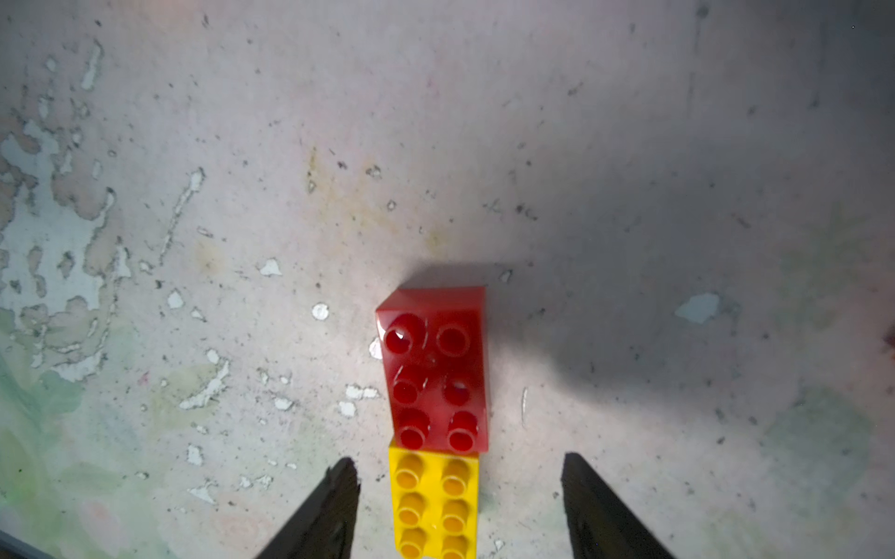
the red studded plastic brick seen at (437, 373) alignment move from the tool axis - Left 0.5cm; up 2.2cm.
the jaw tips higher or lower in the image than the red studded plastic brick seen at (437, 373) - Lower.
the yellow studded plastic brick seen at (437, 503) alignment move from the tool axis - Left 0.6cm; down 2.7cm.
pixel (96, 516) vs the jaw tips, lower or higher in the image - Lower.
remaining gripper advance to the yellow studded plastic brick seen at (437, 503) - 0.6cm.
